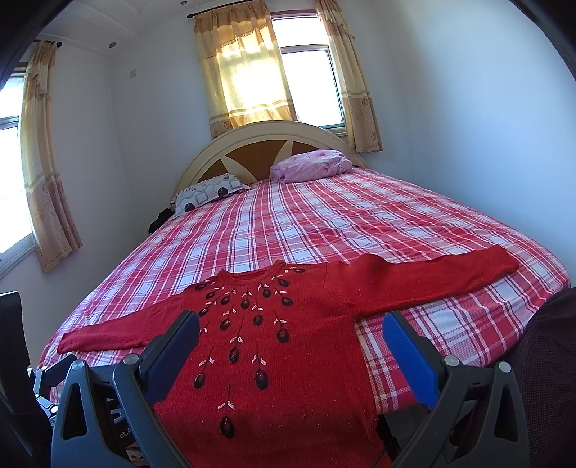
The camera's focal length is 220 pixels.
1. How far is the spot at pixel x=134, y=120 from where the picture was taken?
approx. 154.8 cm
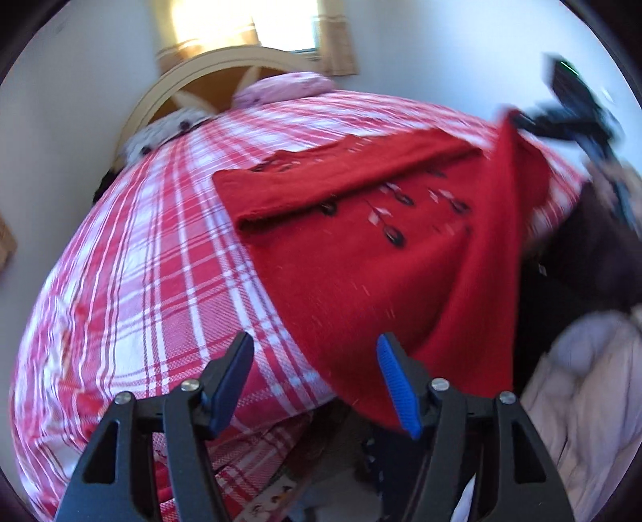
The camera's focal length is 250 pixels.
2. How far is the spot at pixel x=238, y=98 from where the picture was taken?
approx. 113.7 cm
